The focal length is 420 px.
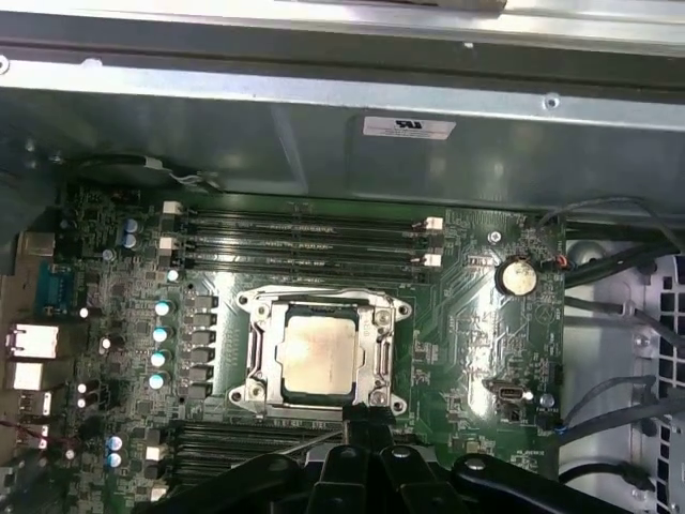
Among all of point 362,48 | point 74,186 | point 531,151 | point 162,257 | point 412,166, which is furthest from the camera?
point 74,186

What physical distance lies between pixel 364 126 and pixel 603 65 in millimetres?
71

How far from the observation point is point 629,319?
269 mm

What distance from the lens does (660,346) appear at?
0.849 ft

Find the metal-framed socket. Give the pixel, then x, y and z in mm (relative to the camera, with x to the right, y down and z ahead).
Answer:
(254, 354), at (-51, 54, 247)

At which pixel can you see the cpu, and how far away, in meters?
[318,357], 0.244 meters

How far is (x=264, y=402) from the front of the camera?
24.6 cm

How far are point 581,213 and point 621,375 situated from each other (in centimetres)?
10.7

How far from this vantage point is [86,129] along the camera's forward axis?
168mm

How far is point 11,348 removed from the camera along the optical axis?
0.720 feet

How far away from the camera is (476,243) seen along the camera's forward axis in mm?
257

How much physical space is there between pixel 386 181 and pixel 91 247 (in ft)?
0.598

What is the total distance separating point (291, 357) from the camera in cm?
24.4

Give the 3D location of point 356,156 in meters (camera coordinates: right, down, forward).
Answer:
(0.006, -0.045, 0.180)

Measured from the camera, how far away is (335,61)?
4.19 inches

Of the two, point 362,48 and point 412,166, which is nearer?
point 362,48

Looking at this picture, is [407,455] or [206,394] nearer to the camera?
[407,455]

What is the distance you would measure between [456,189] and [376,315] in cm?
8.4

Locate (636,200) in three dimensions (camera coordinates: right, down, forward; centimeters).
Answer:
(15.2, -3.2, 21.6)
